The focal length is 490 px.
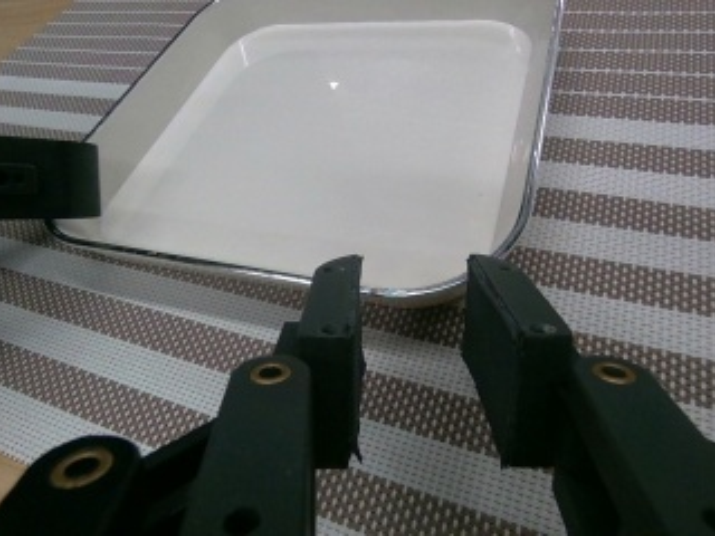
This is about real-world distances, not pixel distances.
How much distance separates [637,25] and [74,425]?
228 millimetres

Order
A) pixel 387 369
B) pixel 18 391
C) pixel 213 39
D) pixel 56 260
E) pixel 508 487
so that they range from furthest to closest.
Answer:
pixel 213 39
pixel 56 260
pixel 18 391
pixel 387 369
pixel 508 487

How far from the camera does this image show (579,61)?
0.561 feet

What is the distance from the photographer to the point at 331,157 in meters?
0.170

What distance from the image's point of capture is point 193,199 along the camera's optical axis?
6.79 inches

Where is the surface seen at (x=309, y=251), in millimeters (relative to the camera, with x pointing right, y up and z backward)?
(-14, 5, -147)

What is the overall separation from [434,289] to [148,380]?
84 mm

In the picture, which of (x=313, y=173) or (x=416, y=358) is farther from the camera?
(x=313, y=173)

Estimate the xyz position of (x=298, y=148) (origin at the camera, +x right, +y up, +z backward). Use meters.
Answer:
(-0.021, 0.043, -0.176)

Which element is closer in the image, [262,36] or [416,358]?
[416,358]

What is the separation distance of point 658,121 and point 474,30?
84 millimetres

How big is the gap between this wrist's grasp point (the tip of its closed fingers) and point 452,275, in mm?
19

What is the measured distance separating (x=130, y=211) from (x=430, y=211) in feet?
0.354

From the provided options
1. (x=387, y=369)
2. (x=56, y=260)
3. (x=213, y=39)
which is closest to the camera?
(x=387, y=369)

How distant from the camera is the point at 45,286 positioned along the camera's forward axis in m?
0.163

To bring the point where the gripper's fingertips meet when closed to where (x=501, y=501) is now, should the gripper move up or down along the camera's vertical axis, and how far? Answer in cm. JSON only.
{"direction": "down", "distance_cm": 4.1}

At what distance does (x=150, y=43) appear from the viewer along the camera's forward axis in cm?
25.1

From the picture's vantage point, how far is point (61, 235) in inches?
5.96

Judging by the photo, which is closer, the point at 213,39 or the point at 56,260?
the point at 56,260

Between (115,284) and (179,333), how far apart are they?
3.4 cm

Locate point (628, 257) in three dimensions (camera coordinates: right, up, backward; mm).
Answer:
(70, 3, -122)

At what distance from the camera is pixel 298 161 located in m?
0.172

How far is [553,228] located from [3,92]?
27.6 centimetres

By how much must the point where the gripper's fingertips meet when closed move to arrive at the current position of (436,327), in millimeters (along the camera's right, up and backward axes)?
(7, -9, -11)

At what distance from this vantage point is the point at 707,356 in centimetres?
10.5

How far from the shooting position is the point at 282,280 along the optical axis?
0.376ft

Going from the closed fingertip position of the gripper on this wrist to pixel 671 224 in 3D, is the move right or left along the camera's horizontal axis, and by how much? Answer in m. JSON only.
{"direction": "right", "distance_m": 0.071}
